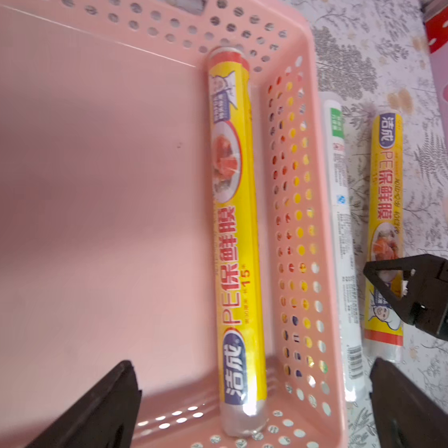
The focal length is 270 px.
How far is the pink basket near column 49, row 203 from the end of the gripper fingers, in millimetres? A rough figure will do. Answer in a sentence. Measured at the fingertips, my distance to the pink basket near column 49, row 203 is 185 millimetres.
